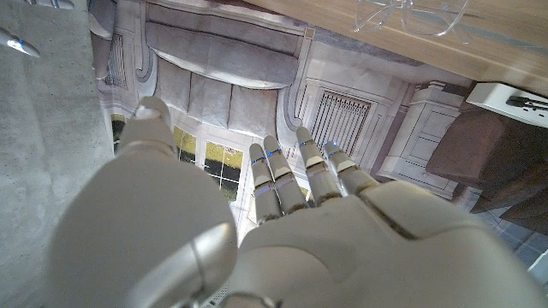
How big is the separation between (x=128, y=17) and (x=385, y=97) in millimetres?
942

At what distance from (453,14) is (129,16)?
3.131 feet

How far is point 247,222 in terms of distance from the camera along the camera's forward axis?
2.791ft

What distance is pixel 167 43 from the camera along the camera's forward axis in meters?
0.714

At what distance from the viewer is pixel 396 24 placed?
0.339m

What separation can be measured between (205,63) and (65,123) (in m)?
0.664

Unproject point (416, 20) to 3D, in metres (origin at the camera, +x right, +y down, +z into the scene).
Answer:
(0.229, -0.202, 0.300)

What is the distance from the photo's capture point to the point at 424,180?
589mm

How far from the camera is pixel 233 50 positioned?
2.057 ft

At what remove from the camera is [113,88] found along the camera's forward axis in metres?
0.832

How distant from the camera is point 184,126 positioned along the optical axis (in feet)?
2.574

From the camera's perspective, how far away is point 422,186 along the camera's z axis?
595 millimetres

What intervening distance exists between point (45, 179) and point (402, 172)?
1.362m

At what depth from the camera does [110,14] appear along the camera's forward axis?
717 millimetres

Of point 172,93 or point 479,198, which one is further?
point 172,93

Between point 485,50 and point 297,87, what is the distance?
402 mm

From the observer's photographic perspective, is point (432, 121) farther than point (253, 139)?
No

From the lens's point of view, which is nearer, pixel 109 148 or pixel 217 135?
pixel 217 135

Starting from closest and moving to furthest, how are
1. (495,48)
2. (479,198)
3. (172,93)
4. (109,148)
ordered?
(495,48) → (479,198) → (172,93) → (109,148)

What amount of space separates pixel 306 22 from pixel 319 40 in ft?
0.195

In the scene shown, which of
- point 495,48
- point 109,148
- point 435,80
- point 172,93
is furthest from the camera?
point 109,148

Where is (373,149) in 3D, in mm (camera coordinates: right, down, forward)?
(325, -32, 604)

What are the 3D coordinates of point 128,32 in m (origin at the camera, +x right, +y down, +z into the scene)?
(-0.551, -0.453, 0.732)
